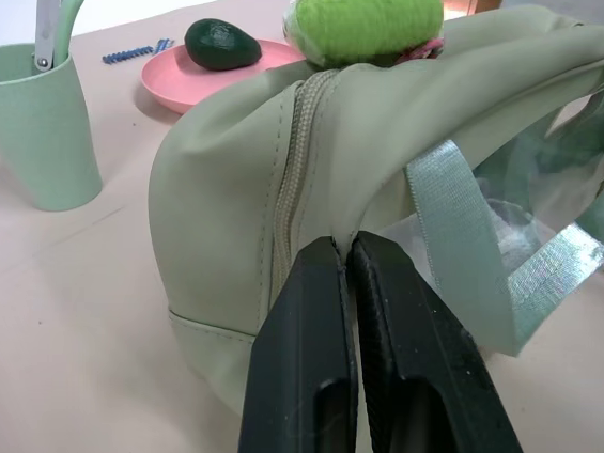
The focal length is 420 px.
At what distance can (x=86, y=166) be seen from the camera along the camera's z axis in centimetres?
32.1

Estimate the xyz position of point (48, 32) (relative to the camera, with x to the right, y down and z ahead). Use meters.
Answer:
(-0.173, -0.133, 0.285)

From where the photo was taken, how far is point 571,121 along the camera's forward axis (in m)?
0.163

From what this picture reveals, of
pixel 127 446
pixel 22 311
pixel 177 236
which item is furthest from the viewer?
pixel 22 311

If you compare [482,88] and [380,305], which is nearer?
[380,305]

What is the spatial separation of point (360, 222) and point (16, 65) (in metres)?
0.320

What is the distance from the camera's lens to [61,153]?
11.97 inches

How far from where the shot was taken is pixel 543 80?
123mm

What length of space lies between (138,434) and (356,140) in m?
0.176

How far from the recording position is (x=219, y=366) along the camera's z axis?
16.4cm

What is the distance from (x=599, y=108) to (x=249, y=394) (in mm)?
166

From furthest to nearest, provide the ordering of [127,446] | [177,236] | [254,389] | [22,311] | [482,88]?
[22,311]
[127,446]
[177,236]
[482,88]
[254,389]

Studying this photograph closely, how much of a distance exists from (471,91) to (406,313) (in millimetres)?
77

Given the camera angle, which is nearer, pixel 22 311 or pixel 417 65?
pixel 417 65

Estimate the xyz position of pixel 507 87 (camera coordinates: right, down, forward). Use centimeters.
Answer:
(5.9, -4.0, 11.9)

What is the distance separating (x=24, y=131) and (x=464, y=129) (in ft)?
0.942

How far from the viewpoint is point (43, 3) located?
28.2 cm

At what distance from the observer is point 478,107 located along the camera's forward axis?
0.117 meters

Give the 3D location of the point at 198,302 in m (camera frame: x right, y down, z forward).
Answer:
(-0.038, 0.028, 0.154)

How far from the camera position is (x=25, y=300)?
0.257 meters

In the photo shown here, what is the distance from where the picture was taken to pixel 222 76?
493 millimetres

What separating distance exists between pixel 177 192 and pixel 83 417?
140 millimetres

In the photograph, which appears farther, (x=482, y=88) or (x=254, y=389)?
(x=482, y=88)
